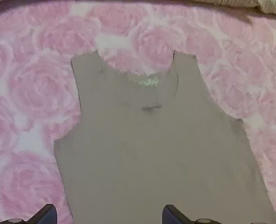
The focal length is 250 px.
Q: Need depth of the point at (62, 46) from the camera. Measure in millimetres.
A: About 447 mm.
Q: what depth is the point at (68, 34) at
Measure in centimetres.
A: About 46.4 cm.
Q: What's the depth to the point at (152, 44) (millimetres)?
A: About 498 mm.
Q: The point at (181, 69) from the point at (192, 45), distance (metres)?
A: About 0.082 m.
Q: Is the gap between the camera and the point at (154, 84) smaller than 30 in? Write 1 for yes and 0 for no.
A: 1
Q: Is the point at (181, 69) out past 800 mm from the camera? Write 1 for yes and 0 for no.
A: 0
